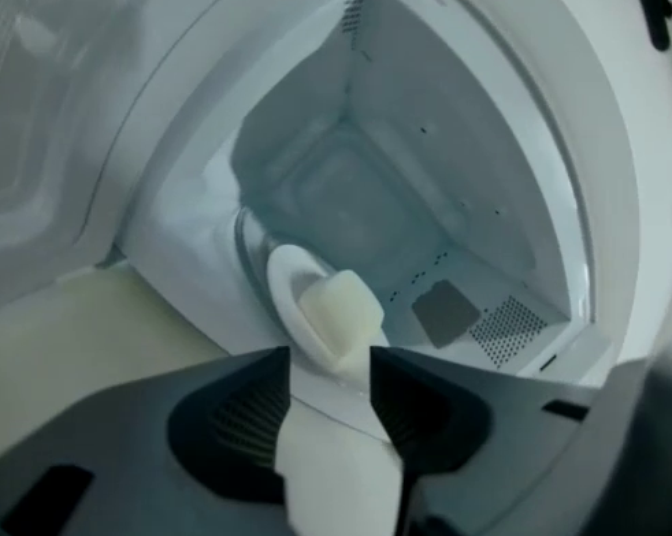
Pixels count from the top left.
Operator: From the surface at <260, 391>, how far is the surface at <370, 197> (meters)? Reply in plain English.
Robot: From the surface at <260, 391> to the surface at <370, 197> it is 0.282 m.
Operator: Give the depth of the surface at <497, 82> relative to the camera. Answer in meters. Reply in plain English.
Robot: The surface at <497, 82> sits 0.065 m from the camera.
Operator: what depth is the surface at <502, 298> at
Answer in meters. Reply in plain English.
Robot: The surface at <502, 298> is at a depth of 0.201 m.
Operator: Depth-wise, which is further back, the surface at <370, 197> or the surface at <260, 391>? Reply in plain English.
Robot: Given the surface at <370, 197> and the surface at <260, 391>, the farther one from the lens is the surface at <370, 197>.
Operator: The surface at <431, 255> closer than 0.25 m to the lens? Yes or no?
Robot: no
